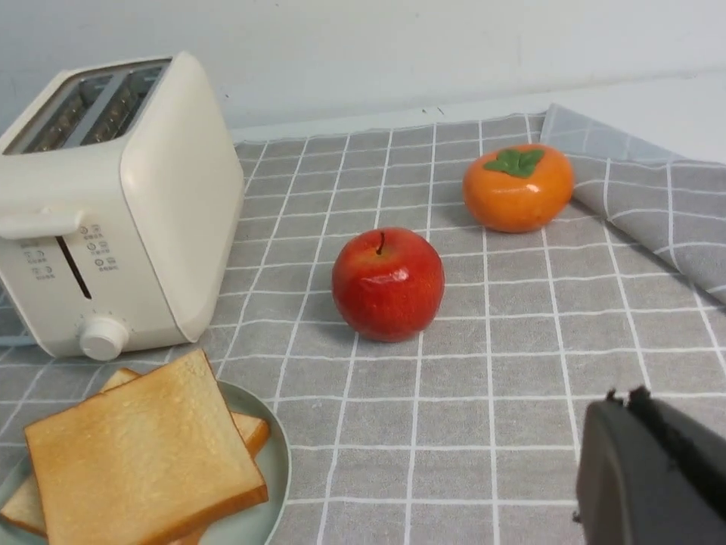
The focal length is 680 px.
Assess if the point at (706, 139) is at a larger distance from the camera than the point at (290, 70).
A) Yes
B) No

B

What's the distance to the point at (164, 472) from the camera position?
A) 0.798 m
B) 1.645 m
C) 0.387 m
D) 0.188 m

C

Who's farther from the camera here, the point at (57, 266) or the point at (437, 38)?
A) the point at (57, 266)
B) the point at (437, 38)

B

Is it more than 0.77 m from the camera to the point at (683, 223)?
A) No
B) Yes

A

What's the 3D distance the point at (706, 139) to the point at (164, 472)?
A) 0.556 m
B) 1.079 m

A

